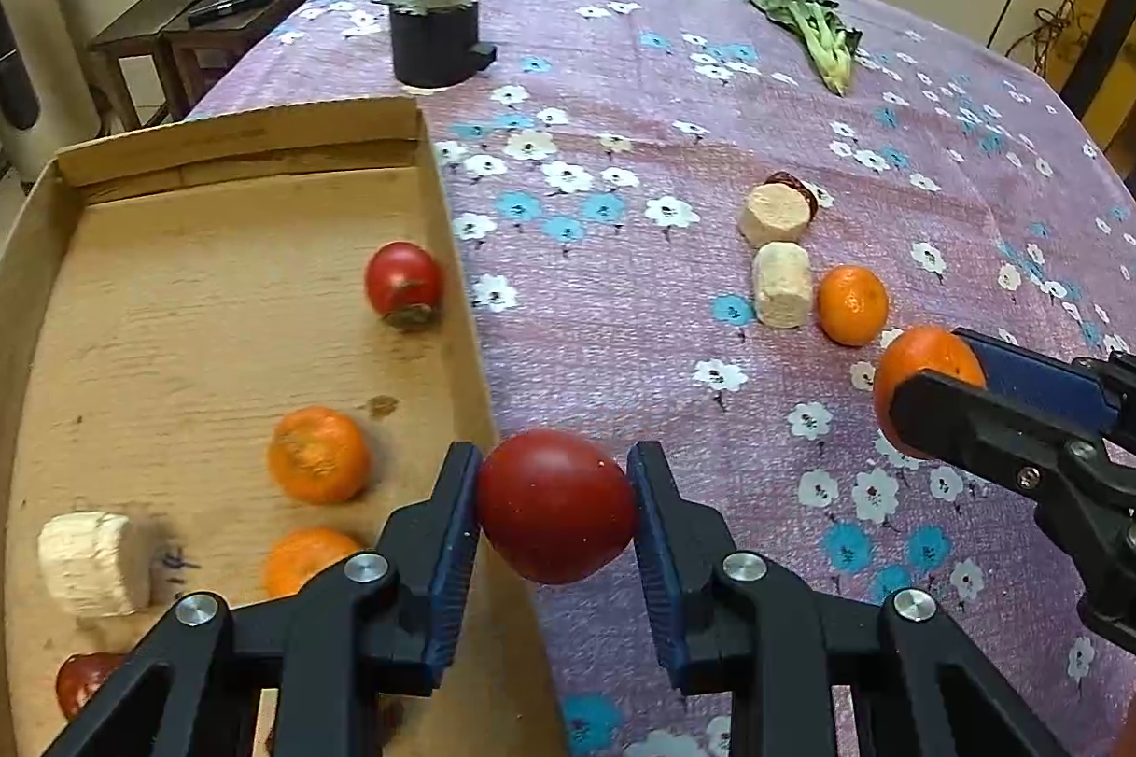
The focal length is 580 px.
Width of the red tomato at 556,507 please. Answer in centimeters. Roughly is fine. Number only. 3
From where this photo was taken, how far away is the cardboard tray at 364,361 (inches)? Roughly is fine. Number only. 8
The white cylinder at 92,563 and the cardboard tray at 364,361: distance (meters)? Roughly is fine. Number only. 0.13
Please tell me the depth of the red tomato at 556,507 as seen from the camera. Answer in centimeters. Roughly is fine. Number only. 10
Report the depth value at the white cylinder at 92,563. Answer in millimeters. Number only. 114
